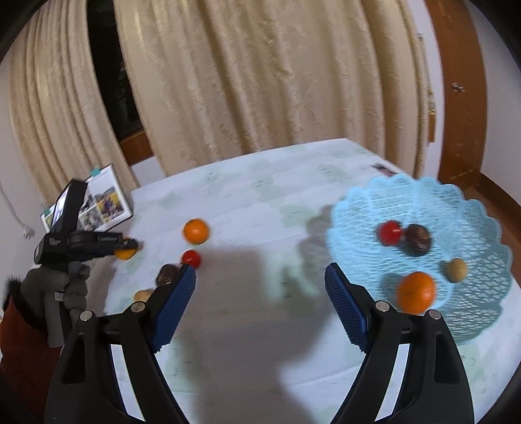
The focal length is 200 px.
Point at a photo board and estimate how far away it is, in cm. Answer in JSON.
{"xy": [101, 202], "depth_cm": 38.0}
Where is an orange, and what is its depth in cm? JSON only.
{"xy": [124, 253], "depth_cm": 27.6}
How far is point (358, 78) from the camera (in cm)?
57.0
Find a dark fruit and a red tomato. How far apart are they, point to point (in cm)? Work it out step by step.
Dark fruit: pixel (417, 239), depth ≈ 15.9 cm
Red tomato: pixel (191, 258), depth ≈ 23.3 cm
Difference in the image plane ≈ 25.1 cm
Depth difference = 23.3 − 15.9 = 7.4 cm
Straight-line distance = √(difference in the image plane² + depth difference²) = √(25.1² + 7.4²) = 26.2 cm
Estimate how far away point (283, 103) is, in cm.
60.0
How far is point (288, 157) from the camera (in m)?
0.463
